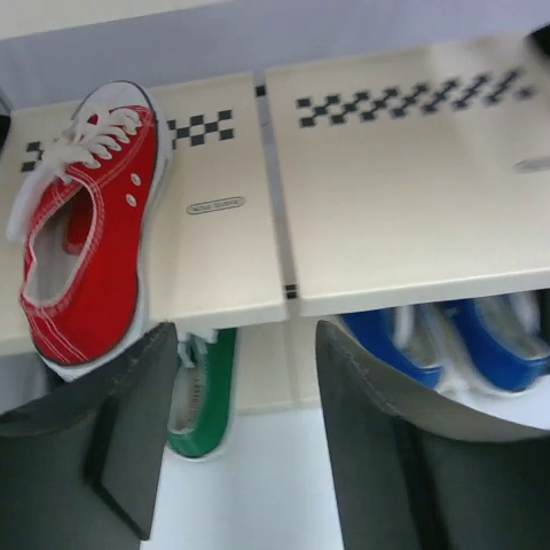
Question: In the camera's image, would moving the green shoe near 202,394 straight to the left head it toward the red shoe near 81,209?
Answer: Yes

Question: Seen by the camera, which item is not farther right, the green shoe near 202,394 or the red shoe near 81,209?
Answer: The red shoe

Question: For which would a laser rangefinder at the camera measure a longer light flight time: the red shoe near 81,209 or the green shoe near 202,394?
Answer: The green shoe

